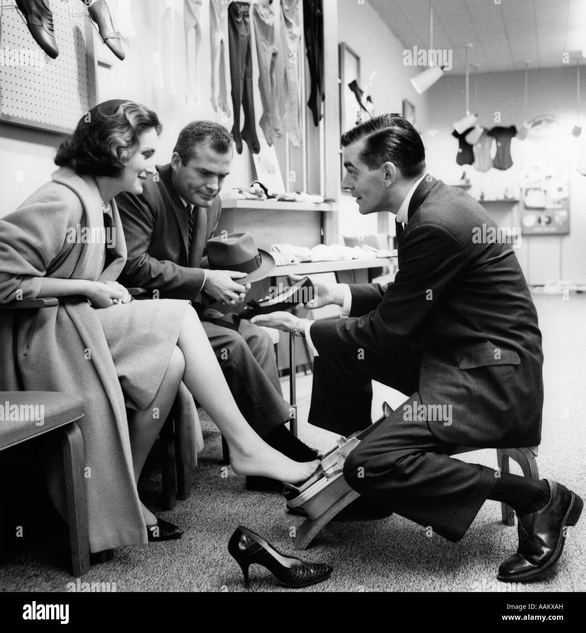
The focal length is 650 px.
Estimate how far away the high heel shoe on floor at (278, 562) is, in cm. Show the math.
Endpoints: (231, 535), (328, 578)
True size ≈ 26.0 cm
Size in pixels = √((328 - 231)² + (578 - 535)²) = 106 px
Distance = focal length · true size / size in pixels = 650 · 26.0 / 106 = 159.4 cm
